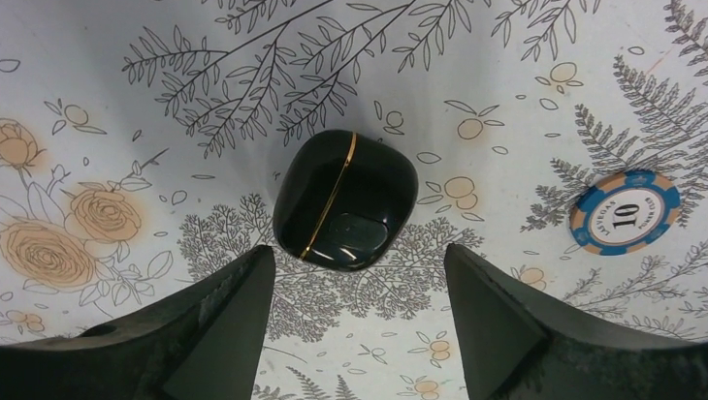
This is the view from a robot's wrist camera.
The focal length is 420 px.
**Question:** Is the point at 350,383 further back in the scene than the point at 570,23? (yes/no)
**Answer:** Yes.

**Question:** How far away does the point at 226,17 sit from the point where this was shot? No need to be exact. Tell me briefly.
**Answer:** 0.13 m.

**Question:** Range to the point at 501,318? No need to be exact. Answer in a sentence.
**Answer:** That's 0.09 m.

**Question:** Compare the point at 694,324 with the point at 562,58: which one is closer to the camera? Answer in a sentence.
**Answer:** The point at 562,58 is closer to the camera.

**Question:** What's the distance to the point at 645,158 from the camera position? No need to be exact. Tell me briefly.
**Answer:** Depth: 0.15 m.

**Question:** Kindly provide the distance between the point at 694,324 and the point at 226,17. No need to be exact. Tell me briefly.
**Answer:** Best guess: 0.25 m.

